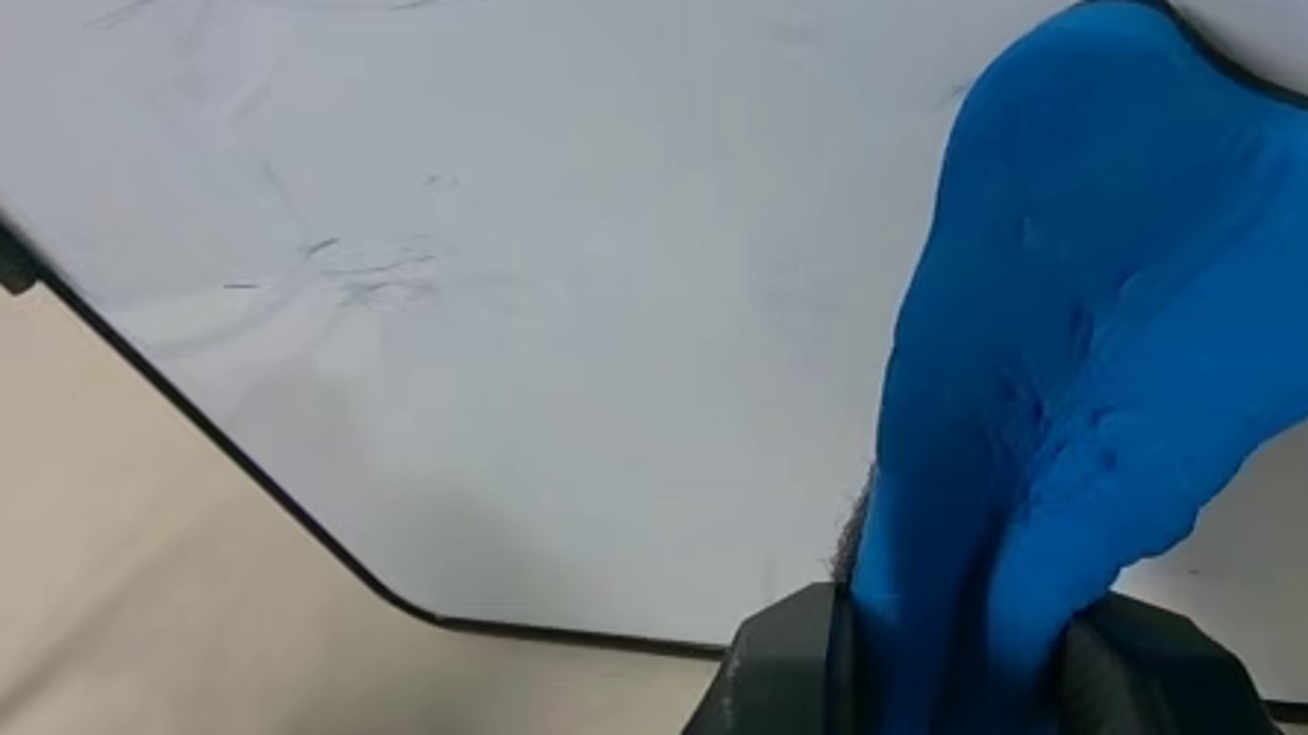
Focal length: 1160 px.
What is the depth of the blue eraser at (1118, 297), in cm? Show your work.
Real size ≈ 4.8 cm
Edges: (852, 600), (1297, 95)
Size in the image = √((1297 - 852)² + (600 - 95)²) = 673 px
Depth = focal length × real size / size in the image = 1160 × 4.8 / 673 = 8.3 cm
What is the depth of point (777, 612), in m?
0.091
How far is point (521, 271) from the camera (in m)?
0.129
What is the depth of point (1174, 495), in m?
0.087
